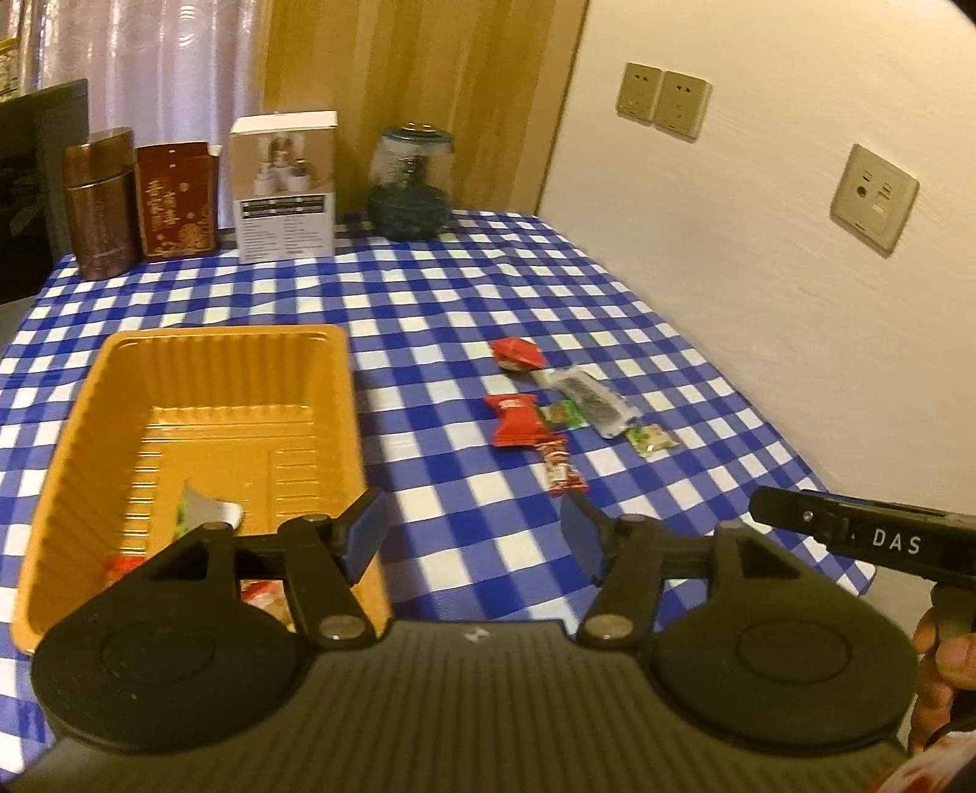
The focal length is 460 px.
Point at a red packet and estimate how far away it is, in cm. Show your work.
Pixel: (516, 354)
Endpoints: (495, 360), (539, 349)
Size in pixels = √((539 − 495)² + (360 − 349)²) = 45 px
Real size ≈ 4.2 cm
Depth = focal length × real size / size in pixels = 460 × 4.2 / 45 = 42.9 cm
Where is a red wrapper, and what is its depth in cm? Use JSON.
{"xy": [515, 418], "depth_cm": 36.5}
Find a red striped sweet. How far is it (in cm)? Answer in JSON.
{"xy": [561, 467], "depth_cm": 34.7}
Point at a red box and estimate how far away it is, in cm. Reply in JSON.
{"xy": [173, 199], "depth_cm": 46.2}
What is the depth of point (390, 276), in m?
0.561
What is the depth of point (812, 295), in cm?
38.5
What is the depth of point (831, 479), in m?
0.382
